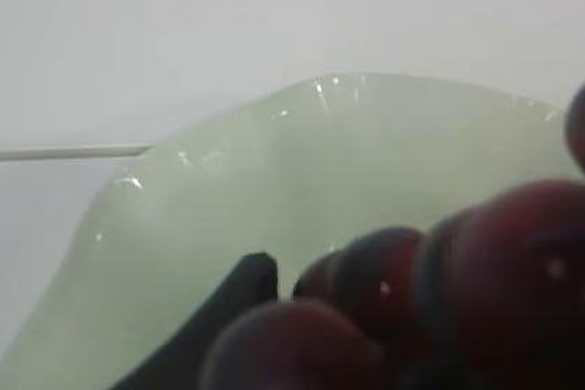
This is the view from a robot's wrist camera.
Question: Left/right offset of the plate at 261,187 with respect to the end effector in millimetres? No need to be exact.
Answer: About 34mm to the left.

Question: Along the gripper's pointing direction, how far is the fingertip plane from the plate at 261,187 in millimetres? No need to be exact.
Answer: That'd be 99mm.

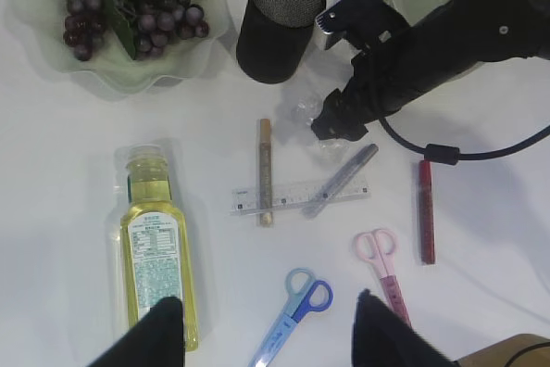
Question: Left/right offset of the bottle at 154,251 with respect to the end effector in millimetres? No need to be exact.
Answer: About 100mm to the left.

Question: Along the gripper's pointing direction, how far is the fingertip plane from the bottle at 154,251 in millimetres? No need to be exact.
Answer: That'd be 264mm.

